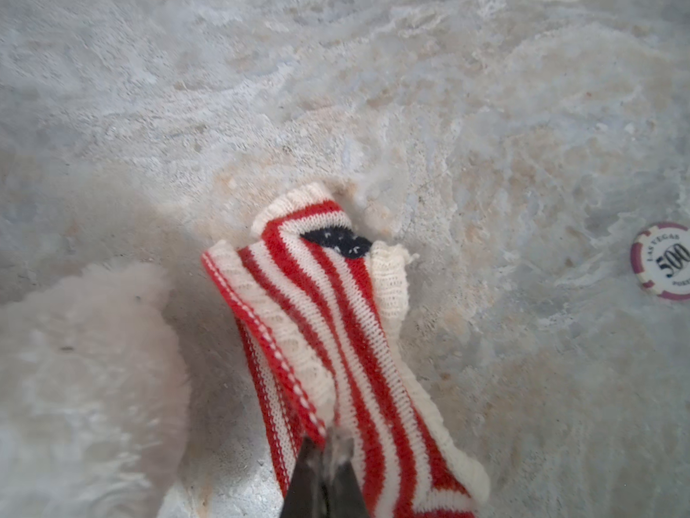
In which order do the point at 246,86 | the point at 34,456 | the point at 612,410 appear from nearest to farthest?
1. the point at 34,456
2. the point at 612,410
3. the point at 246,86

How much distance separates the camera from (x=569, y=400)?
0.17m

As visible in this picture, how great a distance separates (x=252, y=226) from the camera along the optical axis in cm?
17.9

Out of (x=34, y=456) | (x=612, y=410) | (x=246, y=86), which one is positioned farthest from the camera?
(x=246, y=86)

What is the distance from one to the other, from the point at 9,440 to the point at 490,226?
225 millimetres

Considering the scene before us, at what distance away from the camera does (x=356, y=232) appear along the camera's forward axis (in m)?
0.18

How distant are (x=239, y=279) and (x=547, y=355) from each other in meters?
0.17

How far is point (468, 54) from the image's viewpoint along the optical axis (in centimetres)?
21.1

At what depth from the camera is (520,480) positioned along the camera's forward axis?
0.16 meters

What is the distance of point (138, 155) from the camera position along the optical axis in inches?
7.42

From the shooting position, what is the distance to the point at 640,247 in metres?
0.18

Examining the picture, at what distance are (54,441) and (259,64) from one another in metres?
0.22

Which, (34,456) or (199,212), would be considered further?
(199,212)

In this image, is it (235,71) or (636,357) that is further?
(235,71)

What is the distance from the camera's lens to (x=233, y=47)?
20.7 centimetres

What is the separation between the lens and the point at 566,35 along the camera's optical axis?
21.6 centimetres

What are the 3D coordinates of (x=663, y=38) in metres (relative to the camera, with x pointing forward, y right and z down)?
(0.217, 0.196, -0.128)

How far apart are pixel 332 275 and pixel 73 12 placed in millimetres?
267

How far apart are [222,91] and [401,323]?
18.3 centimetres

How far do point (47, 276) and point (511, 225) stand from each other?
11.29 inches

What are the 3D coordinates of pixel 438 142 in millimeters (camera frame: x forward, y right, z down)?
(197, 57, -67)

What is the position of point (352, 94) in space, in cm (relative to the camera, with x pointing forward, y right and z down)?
(20.2, 0.3, -9.9)

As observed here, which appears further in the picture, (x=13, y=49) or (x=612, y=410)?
(x=13, y=49)
